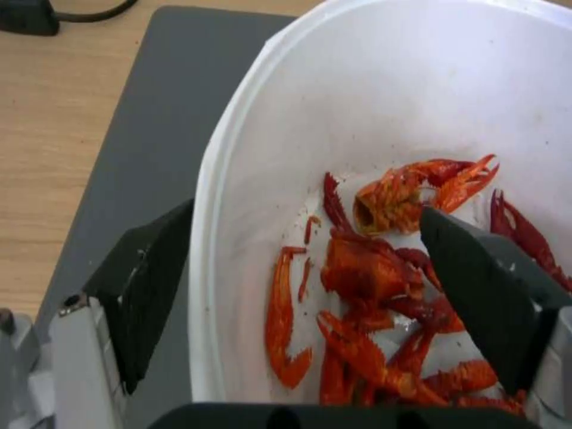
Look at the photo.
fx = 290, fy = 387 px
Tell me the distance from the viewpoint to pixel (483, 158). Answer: About 18.4 cm from the camera.
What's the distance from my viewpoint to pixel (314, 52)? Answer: Roughly 14.4 cm from the viewpoint.
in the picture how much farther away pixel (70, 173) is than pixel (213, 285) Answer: Pixel (70, 173) sits 12.6 cm further back.
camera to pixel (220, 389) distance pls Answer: It's 7.4 cm away.
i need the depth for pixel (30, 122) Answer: Somewhere near 22.9 cm.
